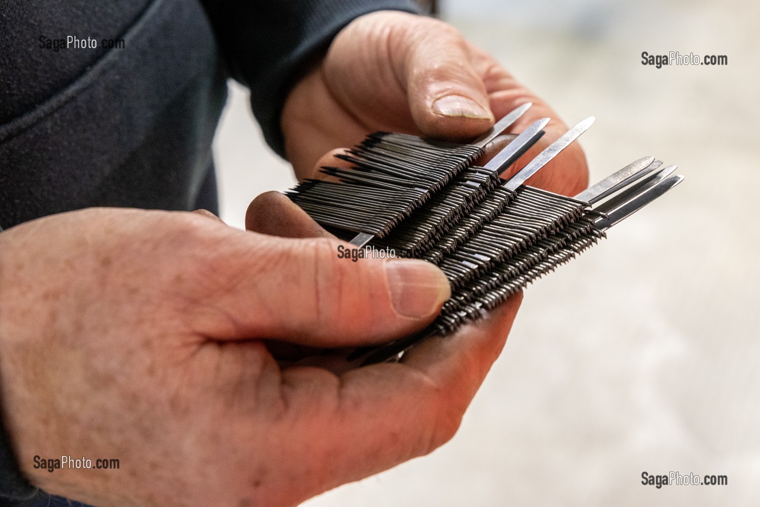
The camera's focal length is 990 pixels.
measured depth of the flat steel blade seen at (549, 153) ... 31cm
camera-to-bundle of needles distance ... 29cm
the polished metal blade seen at (638, 201) depth value ... 29cm
